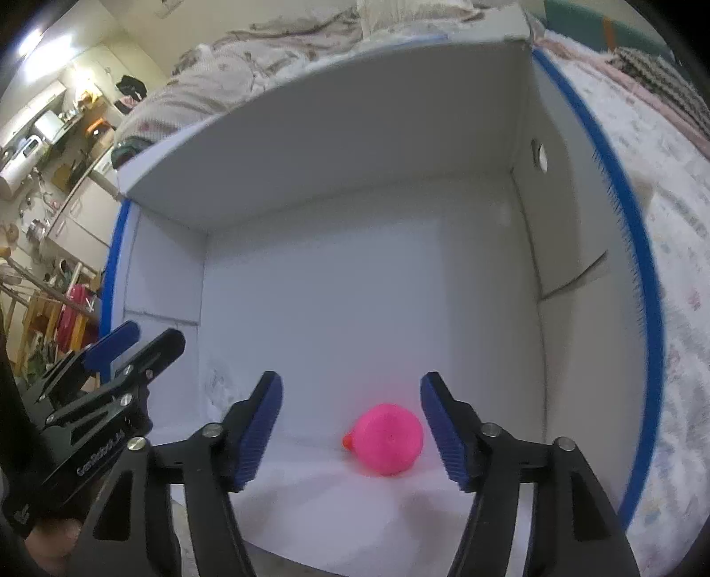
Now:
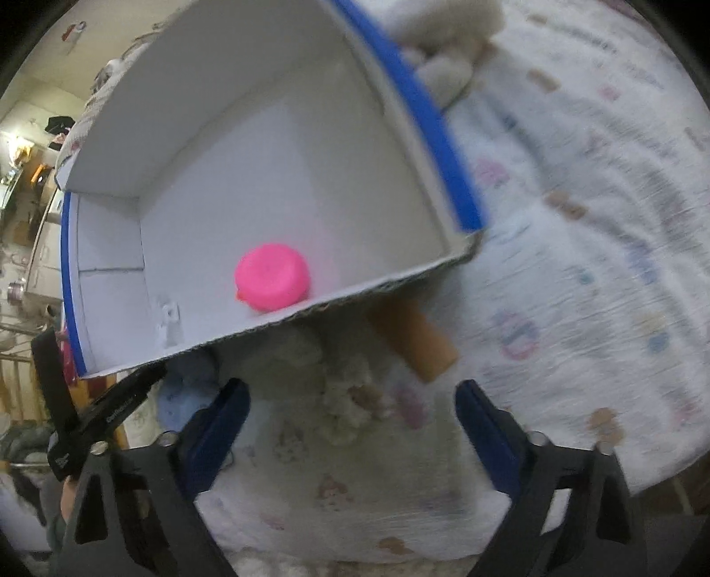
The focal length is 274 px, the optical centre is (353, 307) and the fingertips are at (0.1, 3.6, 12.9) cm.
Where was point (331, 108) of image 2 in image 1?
[486, 258]
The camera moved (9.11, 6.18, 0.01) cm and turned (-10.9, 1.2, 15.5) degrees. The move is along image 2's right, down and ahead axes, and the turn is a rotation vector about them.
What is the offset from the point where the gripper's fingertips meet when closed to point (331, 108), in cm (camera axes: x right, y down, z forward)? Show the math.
Match in image 1: (486, 258)
Lens distortion: too large to triangulate
Depth by eye ≈ 16.6 cm
Right of the camera ≈ -1.7 cm
Down from the camera ≈ -15.0 cm
Offset = (right, down, depth) − fingertips = (-1.7, -15.0, 16.6) − (0.1, 3.6, 12.9) = (-1.8, -18.6, 3.7) cm
Between the fingers? no
